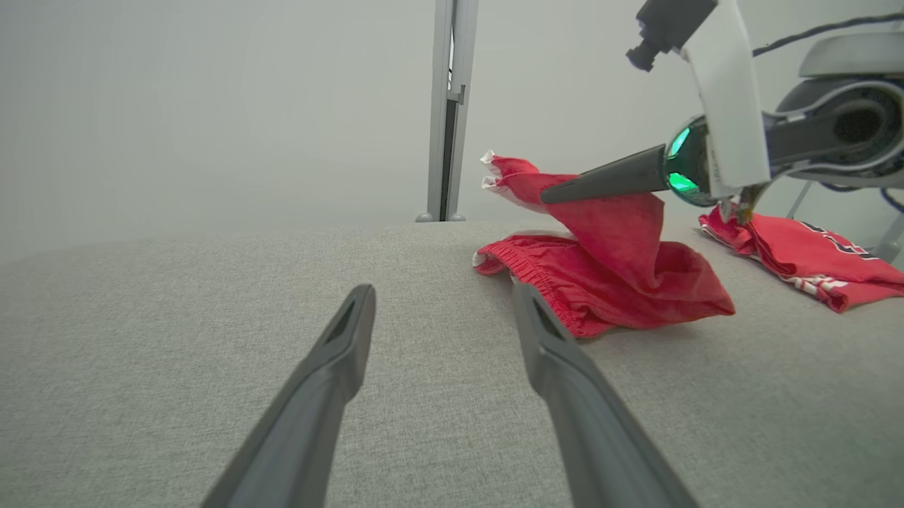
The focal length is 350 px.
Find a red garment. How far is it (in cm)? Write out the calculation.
Position in the image: (607, 282)
Endpoints: (507, 237), (729, 296)
Apparent size = √((729 - 507)² + (296 - 237)²) = 230 px
Real size ≈ 17.4 cm
Distance = focal length · real size / apparent size = 350 · 17.4 / 230 = 26.5 cm
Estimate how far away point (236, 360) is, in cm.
22.5
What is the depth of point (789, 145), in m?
0.152
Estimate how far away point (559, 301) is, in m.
0.258
